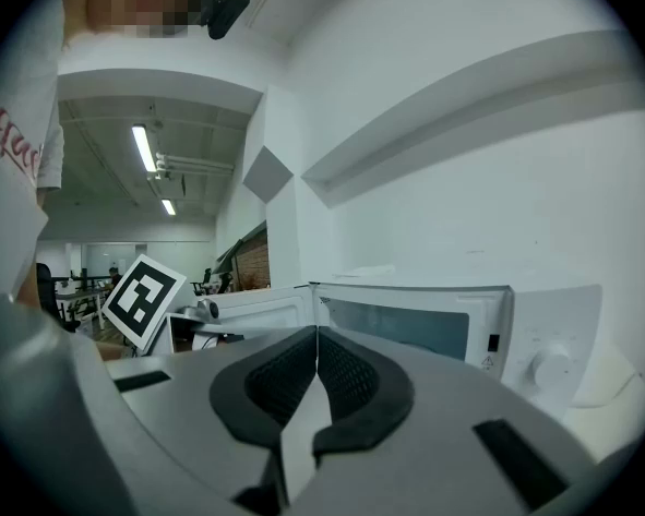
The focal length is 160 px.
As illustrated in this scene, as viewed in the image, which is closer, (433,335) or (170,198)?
(433,335)

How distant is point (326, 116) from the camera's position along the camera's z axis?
56.2cm

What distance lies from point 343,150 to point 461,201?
1.490ft

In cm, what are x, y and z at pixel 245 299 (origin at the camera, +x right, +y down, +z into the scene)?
(-14.1, 7.7, 28.2)

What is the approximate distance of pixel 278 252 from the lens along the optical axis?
2.926ft

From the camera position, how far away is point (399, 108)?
13.88 inches

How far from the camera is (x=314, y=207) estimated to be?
0.78 meters

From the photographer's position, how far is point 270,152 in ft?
2.18

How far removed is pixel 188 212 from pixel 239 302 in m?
6.20

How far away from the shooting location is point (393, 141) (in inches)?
20.30

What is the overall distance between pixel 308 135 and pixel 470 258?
82.6cm

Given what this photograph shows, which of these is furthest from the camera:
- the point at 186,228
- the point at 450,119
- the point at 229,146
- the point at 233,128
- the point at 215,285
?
the point at 186,228

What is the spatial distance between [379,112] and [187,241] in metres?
6.13

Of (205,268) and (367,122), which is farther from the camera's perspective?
(205,268)

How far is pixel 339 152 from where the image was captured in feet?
1.89

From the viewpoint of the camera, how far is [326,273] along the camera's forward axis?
786 mm

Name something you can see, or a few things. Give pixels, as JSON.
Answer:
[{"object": "knob", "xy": [550, 363]}]

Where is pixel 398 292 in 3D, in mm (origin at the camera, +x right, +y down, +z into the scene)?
(108, 51, 221)
